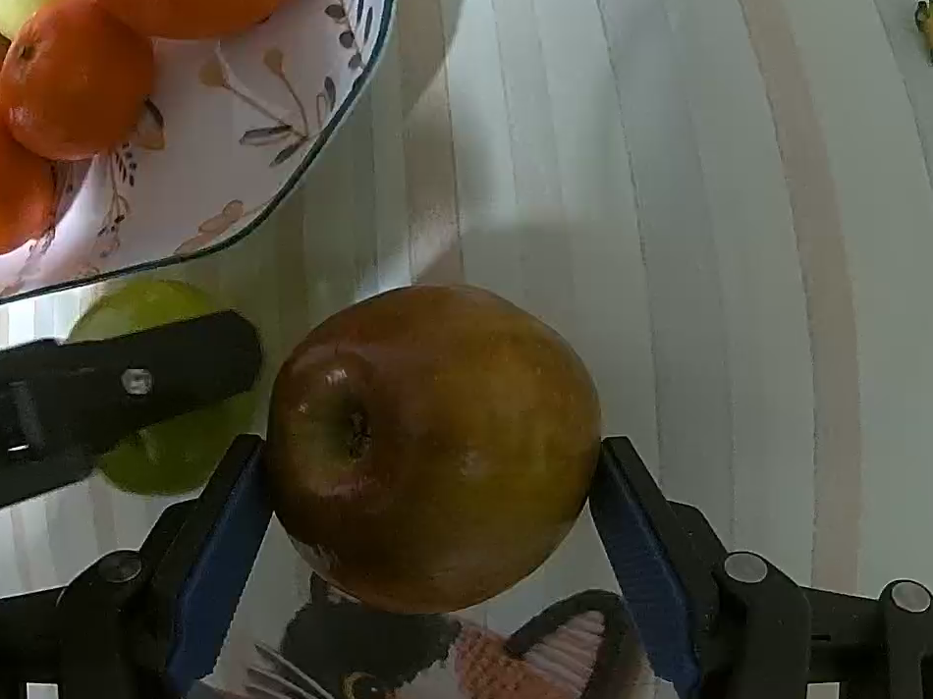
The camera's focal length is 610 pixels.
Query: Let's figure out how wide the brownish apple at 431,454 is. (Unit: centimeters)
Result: Something like 5.8 cm.
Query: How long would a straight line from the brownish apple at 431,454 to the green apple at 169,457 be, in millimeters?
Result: About 74 mm apart.
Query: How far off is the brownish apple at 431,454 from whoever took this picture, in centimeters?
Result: Roughly 8.9 cm.
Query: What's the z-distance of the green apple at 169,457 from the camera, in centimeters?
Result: 12.9 cm.
